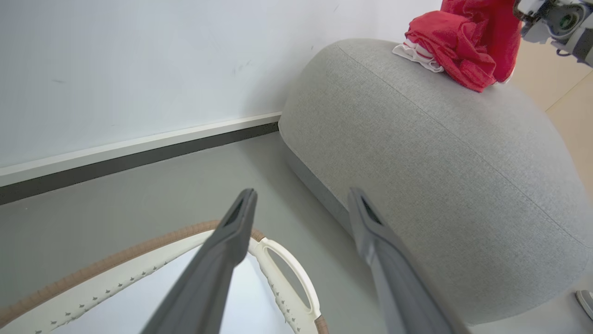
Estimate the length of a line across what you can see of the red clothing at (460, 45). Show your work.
Actual span ≈ 14.6 cm
Edge pixels: (420, 45), (519, 45)
Apparent span = 519 − 420 = 99 px
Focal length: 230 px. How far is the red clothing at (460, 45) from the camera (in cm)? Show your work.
Distance from the camera = focal length × actual span ÷ apparent span = 230 × 14.6 ÷ 99 = 33.9 cm
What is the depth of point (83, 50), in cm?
28.3
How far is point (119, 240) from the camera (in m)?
0.369
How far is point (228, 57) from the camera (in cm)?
43.3
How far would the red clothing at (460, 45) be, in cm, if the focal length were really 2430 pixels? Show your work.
Distance from the camera = focal length × actual span ÷ apparent span = 2430 × 14.6 ÷ 99 = 358.4 cm
